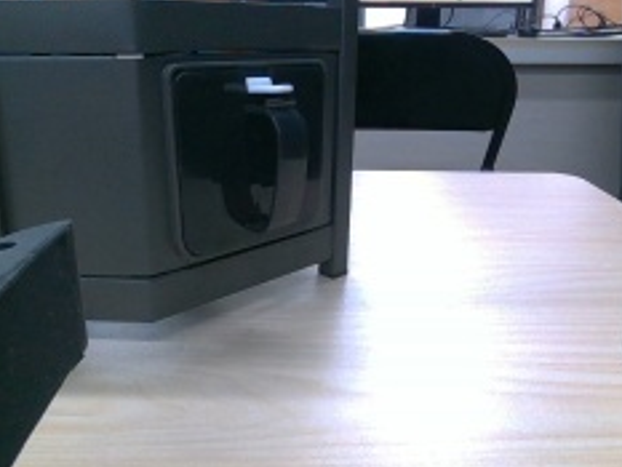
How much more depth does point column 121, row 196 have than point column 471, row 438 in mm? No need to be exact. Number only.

22

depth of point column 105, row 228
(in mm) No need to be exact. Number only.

169

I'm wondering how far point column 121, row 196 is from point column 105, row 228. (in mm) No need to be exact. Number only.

12

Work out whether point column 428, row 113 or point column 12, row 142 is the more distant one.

point column 428, row 113

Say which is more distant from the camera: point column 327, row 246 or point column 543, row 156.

point column 543, row 156

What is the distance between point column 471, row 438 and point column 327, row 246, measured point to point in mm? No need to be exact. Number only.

101

